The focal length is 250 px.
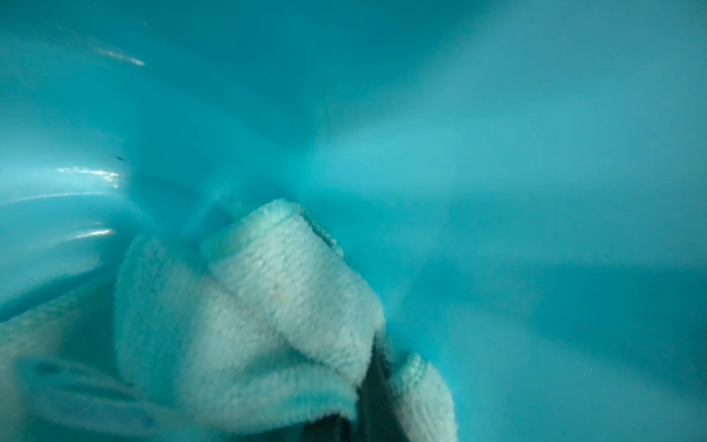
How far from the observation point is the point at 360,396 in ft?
0.214

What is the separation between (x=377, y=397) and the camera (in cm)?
6.4

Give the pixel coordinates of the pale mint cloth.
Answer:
(267, 306)

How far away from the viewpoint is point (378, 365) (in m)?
0.074

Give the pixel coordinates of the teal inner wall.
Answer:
(498, 153)
